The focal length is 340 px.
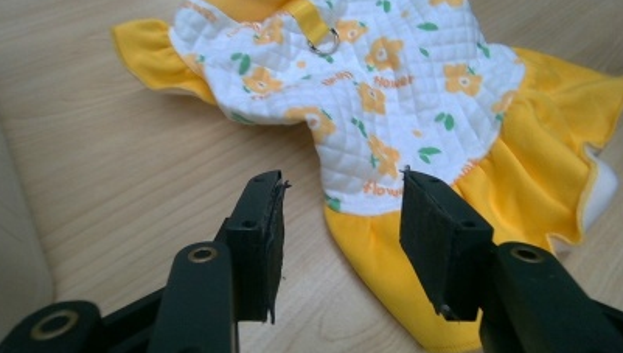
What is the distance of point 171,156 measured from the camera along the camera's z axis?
0.209 m

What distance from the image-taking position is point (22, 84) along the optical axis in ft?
0.789

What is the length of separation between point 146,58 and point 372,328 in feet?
0.663

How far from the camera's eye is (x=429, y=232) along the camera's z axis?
0.085m

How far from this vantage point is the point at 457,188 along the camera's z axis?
0.194 meters

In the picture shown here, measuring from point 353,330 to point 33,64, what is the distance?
298 millimetres

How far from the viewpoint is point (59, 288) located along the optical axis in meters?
0.161

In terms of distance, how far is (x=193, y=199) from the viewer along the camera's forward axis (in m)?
0.192

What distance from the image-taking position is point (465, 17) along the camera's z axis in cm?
24.1

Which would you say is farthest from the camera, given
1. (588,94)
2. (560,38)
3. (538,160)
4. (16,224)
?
(560,38)

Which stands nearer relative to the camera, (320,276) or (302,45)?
(320,276)

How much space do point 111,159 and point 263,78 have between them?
110 millimetres

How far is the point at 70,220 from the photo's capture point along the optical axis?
18.1 centimetres

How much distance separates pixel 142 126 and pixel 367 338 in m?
0.188

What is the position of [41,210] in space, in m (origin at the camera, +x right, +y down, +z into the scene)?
(-0.151, 0.019, 0.184)

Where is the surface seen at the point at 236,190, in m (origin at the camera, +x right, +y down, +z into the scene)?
(-0.044, 0.008, 0.197)

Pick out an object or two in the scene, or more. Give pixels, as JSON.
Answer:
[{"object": "metal ring", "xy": [327, 44]}]

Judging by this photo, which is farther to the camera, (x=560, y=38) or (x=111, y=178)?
(x=560, y=38)
